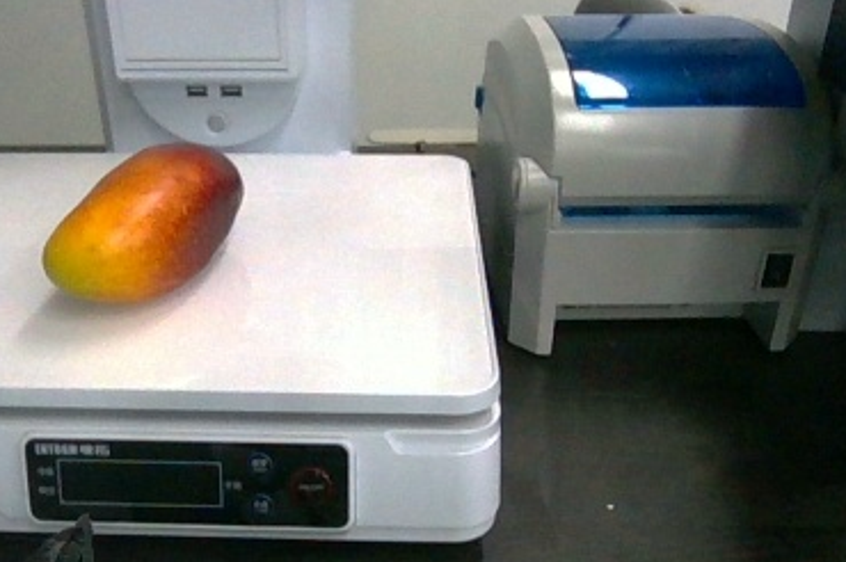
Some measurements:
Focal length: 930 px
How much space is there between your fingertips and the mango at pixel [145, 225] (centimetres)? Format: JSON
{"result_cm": 32.9}
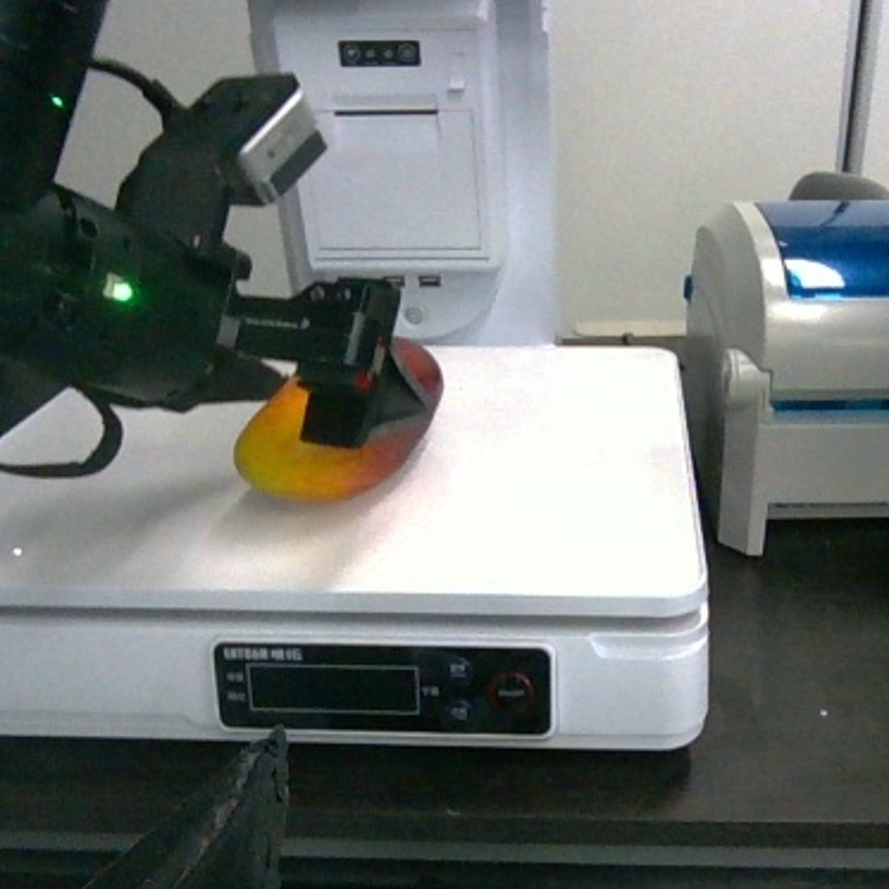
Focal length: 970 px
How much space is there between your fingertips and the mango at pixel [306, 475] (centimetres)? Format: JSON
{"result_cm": 32.3}
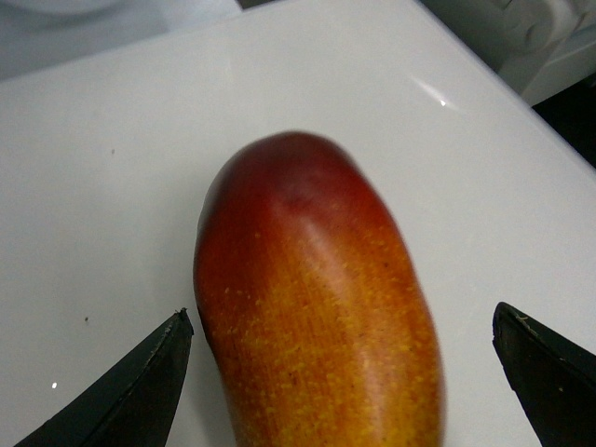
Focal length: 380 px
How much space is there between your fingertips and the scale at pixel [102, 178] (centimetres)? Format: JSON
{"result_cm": 12.9}
